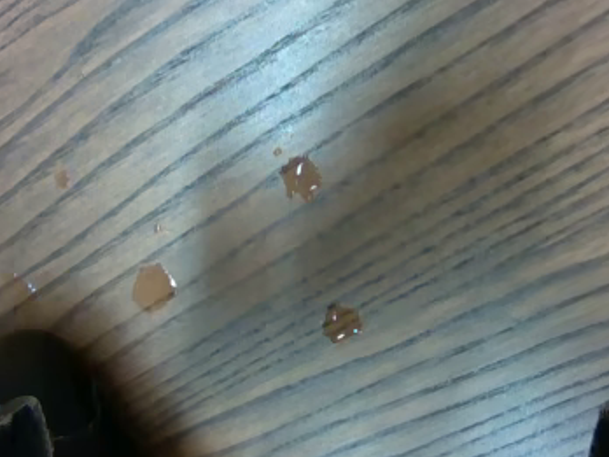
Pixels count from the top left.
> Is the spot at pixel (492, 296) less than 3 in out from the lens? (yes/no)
no
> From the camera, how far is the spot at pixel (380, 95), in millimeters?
156
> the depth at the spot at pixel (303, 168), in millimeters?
163
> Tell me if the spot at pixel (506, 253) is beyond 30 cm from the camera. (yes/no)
no
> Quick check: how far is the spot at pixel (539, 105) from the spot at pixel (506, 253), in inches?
1.7
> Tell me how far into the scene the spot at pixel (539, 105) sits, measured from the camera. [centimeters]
15.2
